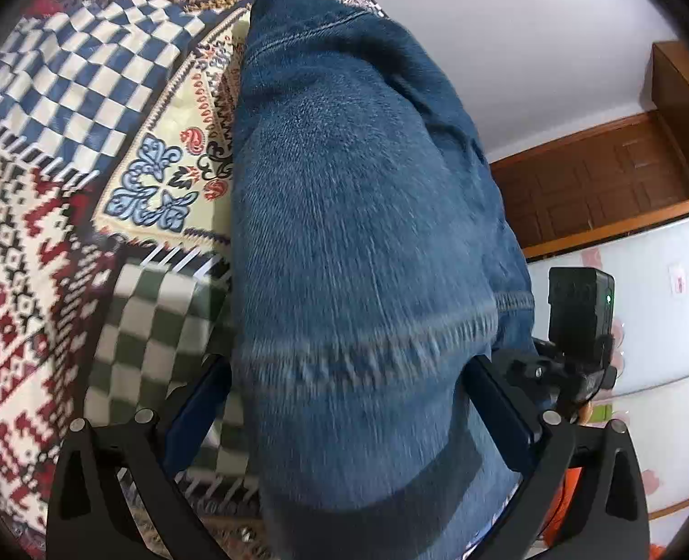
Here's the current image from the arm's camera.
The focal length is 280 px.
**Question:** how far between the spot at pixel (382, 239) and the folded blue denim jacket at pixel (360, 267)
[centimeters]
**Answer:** ~1.0 cm

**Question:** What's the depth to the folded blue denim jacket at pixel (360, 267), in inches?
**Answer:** ~2.9 in

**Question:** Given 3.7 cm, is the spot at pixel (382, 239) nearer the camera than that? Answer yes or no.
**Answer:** no

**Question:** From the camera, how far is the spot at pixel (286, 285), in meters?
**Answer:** ~0.077 m

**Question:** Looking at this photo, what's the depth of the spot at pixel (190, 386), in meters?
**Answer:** ~0.082 m

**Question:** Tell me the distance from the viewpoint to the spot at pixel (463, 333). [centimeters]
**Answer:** ~8.2 cm

